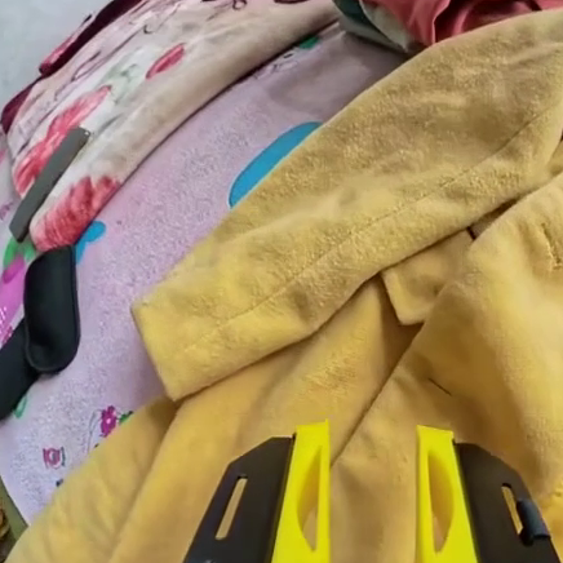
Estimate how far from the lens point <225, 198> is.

In this image, the depth of point <225, 198> is roughly 400 mm.

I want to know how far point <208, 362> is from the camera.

The photo places point <208, 362> at a depth of 247 mm.

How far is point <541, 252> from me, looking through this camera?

The distance between the lens and point <541, 252> is 194 mm.

